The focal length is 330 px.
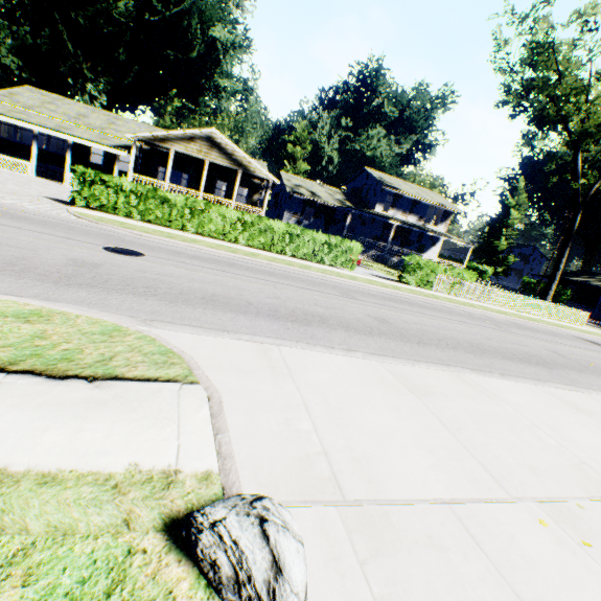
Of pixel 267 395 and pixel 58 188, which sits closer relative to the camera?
pixel 267 395

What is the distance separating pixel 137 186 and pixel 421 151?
47.8 m

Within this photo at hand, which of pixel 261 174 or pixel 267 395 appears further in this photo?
pixel 261 174

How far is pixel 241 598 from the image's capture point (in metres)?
2.03

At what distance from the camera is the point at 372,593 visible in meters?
2.38

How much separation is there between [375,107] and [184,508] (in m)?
59.7

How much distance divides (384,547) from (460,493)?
136 centimetres

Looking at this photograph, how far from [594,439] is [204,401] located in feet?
22.0

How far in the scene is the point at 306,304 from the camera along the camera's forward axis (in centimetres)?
967

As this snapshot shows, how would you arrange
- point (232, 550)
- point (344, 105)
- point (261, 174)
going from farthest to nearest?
1. point (344, 105)
2. point (261, 174)
3. point (232, 550)

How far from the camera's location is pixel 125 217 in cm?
1600

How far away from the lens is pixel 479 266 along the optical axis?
186 feet

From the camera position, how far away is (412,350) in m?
8.12

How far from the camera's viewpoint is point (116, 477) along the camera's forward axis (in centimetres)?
261

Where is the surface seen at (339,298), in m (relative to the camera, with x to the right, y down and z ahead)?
(1.38, -0.09, 11.84)

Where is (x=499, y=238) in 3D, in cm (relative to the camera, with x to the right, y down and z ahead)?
(3585, -1119, 5986)

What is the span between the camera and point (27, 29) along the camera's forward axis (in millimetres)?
38134

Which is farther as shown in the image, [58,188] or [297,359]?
[58,188]

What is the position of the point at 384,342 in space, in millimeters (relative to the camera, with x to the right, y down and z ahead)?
(2041, 1010, 8152)

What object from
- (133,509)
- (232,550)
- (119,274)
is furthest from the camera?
(119,274)

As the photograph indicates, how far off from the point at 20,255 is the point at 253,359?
583 centimetres

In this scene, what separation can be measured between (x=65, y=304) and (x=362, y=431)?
497cm

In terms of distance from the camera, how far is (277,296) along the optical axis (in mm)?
9685
